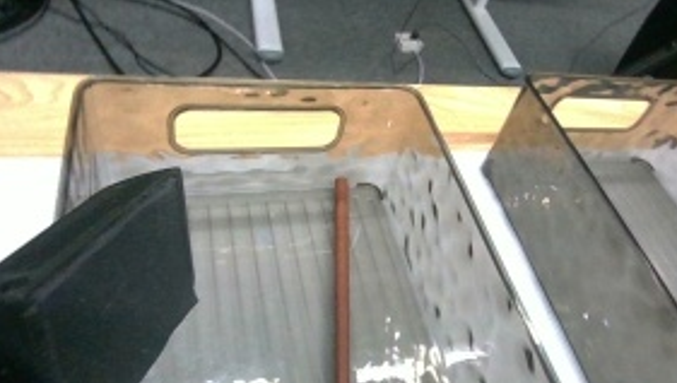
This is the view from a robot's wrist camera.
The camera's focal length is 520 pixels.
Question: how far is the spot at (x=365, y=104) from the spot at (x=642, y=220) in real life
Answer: As the crow flies, the spot at (x=642, y=220) to the spot at (x=365, y=104) is 0.221 m.

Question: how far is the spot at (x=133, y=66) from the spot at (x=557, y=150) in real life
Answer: As the crow flies, the spot at (x=557, y=150) to the spot at (x=133, y=66) is 1.224 m.

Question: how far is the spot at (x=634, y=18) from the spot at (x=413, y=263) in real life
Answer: As the crow flies, the spot at (x=413, y=263) to the spot at (x=634, y=18) is 2.207 m.

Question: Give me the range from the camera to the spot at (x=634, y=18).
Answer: Measured from the camera, the spot at (x=634, y=18) is 1.990 m away.

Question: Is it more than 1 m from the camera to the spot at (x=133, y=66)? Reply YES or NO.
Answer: YES

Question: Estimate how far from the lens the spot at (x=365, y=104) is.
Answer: The spot at (x=365, y=104) lies at roughly 0.265 m from the camera.

